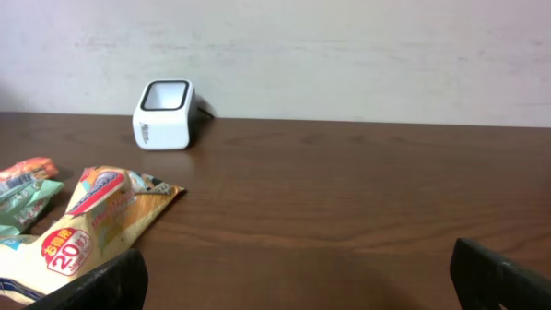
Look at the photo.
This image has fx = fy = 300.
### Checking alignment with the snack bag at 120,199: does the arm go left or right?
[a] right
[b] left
[b] left

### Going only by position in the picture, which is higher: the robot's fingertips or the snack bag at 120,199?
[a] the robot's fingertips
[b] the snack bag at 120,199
[b] the snack bag at 120,199

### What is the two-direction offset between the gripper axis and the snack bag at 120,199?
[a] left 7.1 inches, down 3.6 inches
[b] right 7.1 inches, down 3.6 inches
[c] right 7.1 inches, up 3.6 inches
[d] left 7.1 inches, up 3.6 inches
[a] left 7.1 inches, down 3.6 inches

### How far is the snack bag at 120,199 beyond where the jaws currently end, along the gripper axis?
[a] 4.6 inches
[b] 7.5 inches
[b] 7.5 inches

